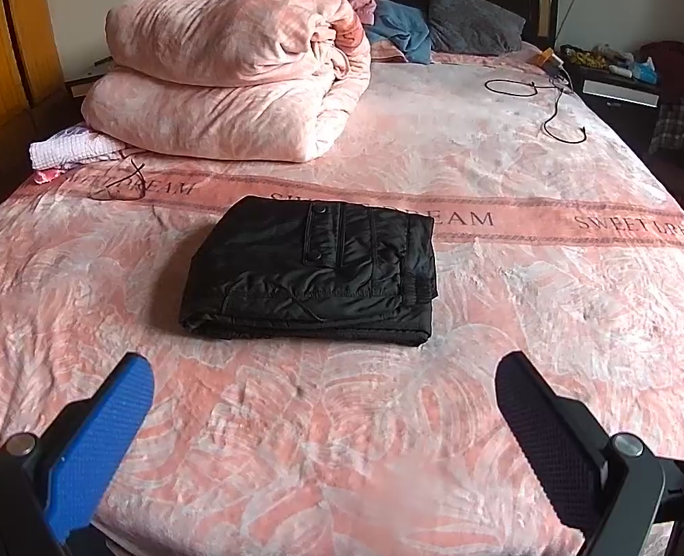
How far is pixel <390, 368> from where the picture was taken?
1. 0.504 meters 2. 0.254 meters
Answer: 1
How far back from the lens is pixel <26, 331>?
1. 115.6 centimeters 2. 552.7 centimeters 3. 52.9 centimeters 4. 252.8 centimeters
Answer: 3
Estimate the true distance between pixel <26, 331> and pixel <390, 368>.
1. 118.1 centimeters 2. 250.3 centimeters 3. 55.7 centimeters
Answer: 3
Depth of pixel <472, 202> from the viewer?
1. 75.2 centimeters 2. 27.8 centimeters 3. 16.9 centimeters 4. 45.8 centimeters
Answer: 1
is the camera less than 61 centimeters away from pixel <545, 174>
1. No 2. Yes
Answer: 1
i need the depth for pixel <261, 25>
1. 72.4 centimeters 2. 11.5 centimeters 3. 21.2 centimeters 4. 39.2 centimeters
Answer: 1
